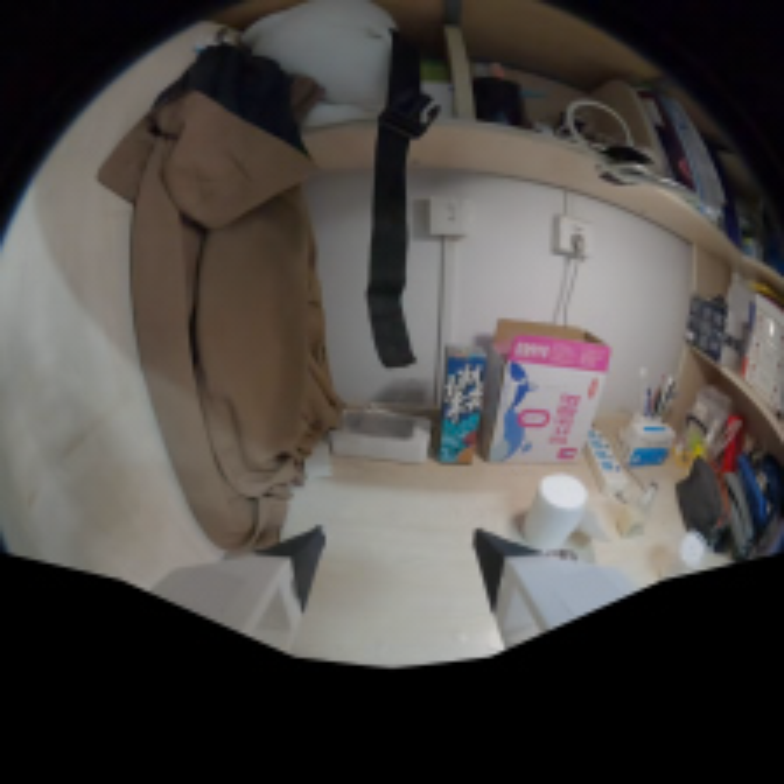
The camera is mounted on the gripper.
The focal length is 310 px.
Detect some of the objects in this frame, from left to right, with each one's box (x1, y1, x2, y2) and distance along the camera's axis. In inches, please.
1. brown coat: [98, 91, 343, 550]; 12.0 in
2. white rectangular box: [329, 410, 430, 462]; 24.6 in
3. black strap: [368, 32, 438, 368]; 13.6 in
4. white power socket: [427, 196, 469, 238]; 21.2 in
5. white cable: [434, 238, 455, 410]; 25.9 in
6. blue patterned box: [438, 346, 486, 466]; 20.4 in
7. white rectangular box: [483, 322, 609, 462]; 20.4 in
8. white cylindrical container: [522, 476, 588, 550]; 14.4 in
9. white power socket: [553, 214, 595, 259]; 20.1 in

